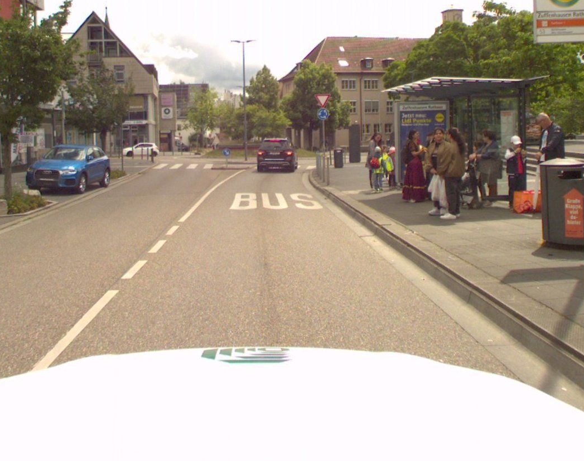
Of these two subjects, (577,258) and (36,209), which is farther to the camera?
(36,209)

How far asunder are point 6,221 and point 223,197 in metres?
5.83

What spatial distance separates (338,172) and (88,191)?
11.0 meters

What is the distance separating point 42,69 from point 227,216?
5.56m

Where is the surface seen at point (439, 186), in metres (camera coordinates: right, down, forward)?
(2.56, -0.81, 9.93)

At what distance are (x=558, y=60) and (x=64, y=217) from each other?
22136 millimetres

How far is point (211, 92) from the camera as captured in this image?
244ft

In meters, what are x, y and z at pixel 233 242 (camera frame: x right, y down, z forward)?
(-0.94, 0.17, 8.44)

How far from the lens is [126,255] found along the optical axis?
7.56 metres

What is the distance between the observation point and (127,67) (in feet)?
198

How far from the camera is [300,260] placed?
7344 mm

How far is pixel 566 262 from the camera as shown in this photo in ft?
20.4

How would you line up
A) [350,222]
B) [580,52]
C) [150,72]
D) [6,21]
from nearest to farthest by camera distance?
[350,222] < [6,21] < [580,52] < [150,72]

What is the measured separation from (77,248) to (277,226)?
369cm

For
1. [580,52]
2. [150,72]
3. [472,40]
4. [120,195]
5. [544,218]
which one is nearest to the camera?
[544,218]

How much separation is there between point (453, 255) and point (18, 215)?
10003mm

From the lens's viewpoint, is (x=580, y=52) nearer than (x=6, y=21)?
No

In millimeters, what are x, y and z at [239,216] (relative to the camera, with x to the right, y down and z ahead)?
(-1174, -327, 11493)

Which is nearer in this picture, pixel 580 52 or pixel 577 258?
pixel 577 258

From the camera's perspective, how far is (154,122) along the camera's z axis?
6784 centimetres

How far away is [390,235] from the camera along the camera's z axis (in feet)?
28.0

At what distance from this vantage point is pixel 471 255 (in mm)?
6693

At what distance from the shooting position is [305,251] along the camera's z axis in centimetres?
810
